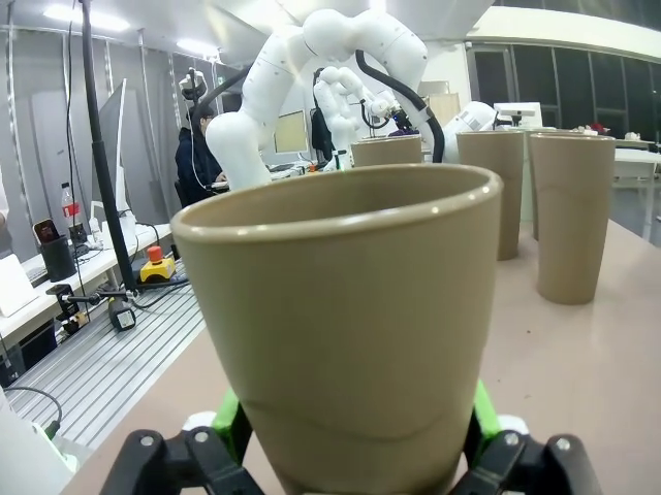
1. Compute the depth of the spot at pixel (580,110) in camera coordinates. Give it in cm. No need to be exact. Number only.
479
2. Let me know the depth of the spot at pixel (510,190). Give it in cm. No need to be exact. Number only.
40
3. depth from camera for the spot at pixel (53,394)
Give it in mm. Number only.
488
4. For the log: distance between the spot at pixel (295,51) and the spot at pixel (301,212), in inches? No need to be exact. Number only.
30
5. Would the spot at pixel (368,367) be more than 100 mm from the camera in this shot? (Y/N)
N.
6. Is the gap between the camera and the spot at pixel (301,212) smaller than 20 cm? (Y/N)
Y.
